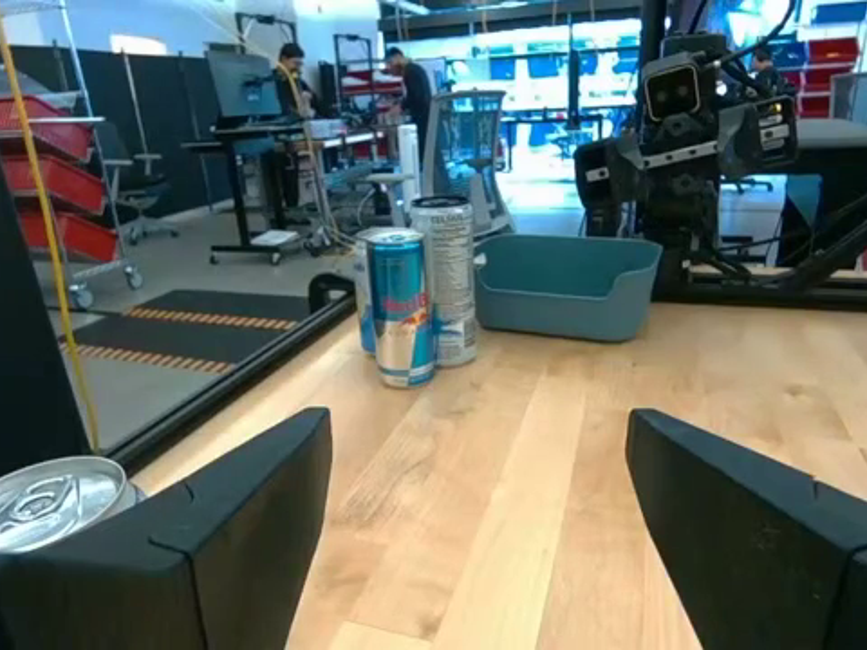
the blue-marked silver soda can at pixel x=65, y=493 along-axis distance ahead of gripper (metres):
0.075
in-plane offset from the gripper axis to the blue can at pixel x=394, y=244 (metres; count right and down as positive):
-0.051, +0.051
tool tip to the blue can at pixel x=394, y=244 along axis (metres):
0.424
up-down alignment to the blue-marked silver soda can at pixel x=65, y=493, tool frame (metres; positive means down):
+0.068
